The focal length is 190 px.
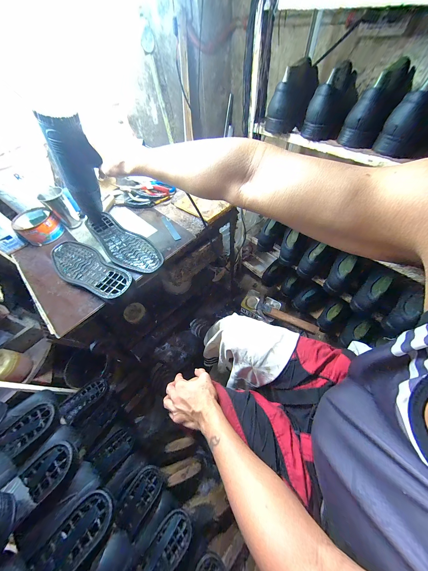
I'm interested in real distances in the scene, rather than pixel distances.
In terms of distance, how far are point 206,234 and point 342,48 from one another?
2.051ft

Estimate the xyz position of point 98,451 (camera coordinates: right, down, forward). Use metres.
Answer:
(-0.363, 0.521, 0.587)

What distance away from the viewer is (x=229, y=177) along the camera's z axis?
0.266m

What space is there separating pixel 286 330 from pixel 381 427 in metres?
0.290

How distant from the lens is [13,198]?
563 millimetres

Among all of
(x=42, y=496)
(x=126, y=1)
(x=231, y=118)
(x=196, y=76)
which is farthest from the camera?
(x=231, y=118)

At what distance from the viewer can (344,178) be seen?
190 mm

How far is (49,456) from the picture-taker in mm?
409

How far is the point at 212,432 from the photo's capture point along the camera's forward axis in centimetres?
34.2

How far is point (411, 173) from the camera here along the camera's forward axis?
0.162 metres

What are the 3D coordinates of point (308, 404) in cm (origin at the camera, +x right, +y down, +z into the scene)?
(22.1, 27.7, 43.6)

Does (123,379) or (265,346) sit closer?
(265,346)

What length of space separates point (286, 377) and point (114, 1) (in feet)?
4.045

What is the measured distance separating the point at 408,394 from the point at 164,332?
87.8cm

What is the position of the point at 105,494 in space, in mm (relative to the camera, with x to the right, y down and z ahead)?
(-234, 451, 404)

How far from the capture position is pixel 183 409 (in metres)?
0.394

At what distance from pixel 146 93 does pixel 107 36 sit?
0.537 feet

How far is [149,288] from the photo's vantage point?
95.5 cm

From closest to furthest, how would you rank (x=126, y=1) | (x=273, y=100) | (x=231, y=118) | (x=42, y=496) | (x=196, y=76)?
(x=42, y=496) < (x=273, y=100) < (x=126, y=1) < (x=196, y=76) < (x=231, y=118)

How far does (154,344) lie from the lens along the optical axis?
908mm

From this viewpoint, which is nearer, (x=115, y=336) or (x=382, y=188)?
(x=382, y=188)

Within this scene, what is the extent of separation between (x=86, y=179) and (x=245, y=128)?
49.5 centimetres

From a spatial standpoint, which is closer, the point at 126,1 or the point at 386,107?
the point at 386,107
